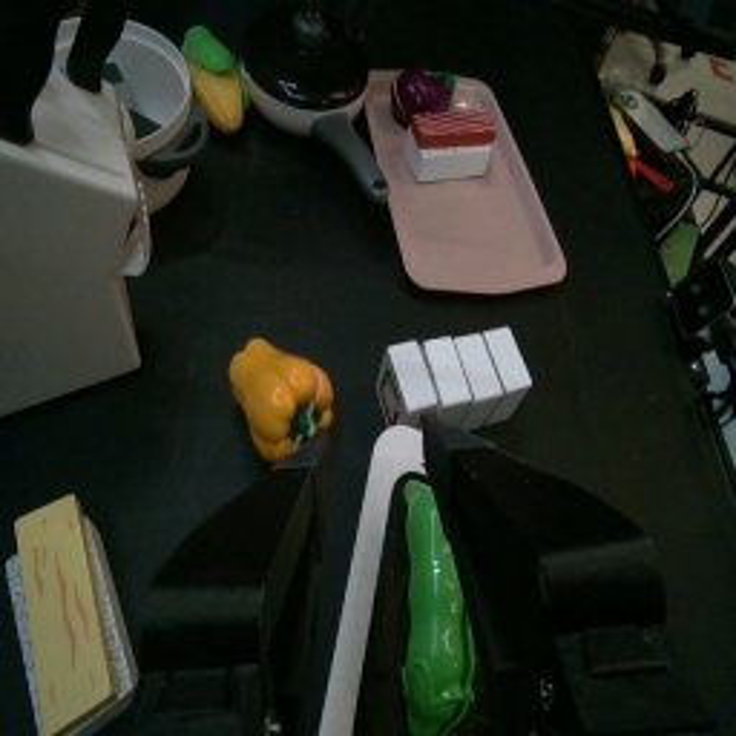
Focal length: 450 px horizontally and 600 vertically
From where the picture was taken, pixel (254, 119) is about 15.5 inches away.
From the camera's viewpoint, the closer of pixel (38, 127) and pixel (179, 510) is pixel (38, 127).
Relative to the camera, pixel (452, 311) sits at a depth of 13.5 inches.
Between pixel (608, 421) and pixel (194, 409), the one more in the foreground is pixel (194, 409).
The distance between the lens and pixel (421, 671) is 7.1 inches.
